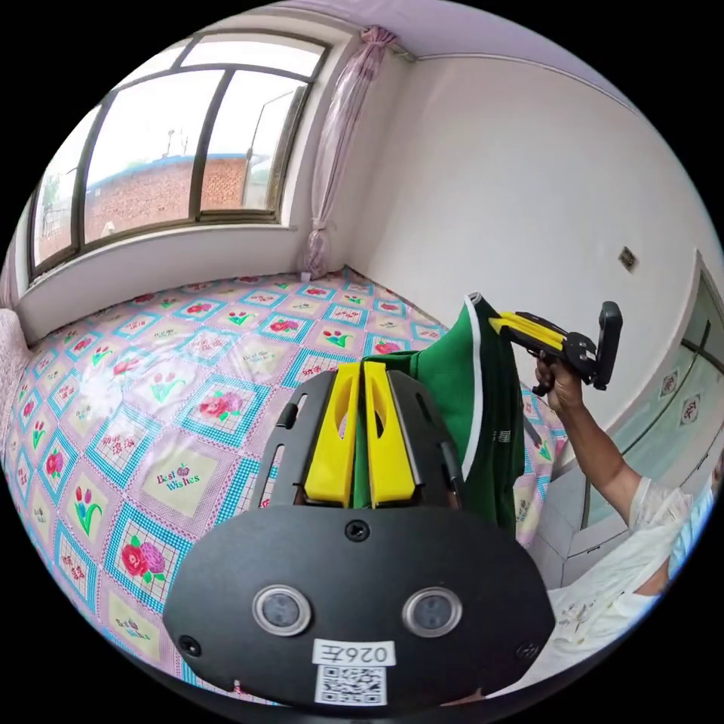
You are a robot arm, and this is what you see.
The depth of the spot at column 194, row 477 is 413 mm.
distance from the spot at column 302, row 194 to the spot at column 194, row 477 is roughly 1774 mm
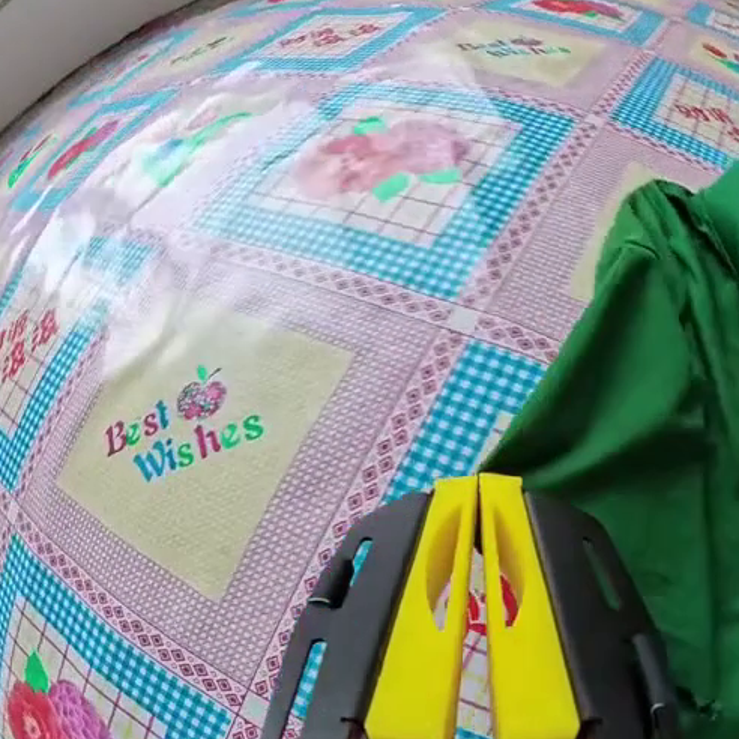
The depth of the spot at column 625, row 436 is 205 mm.
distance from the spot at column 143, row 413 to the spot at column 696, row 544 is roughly 396 mm
